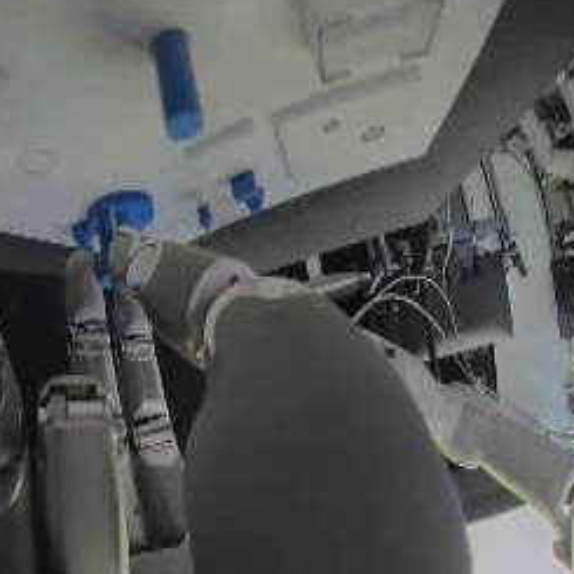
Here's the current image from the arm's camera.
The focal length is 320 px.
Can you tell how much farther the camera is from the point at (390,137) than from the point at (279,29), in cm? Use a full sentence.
Subtracting the depth of the point at (279,29) from that of the point at (390,137) gives 14.8 cm.

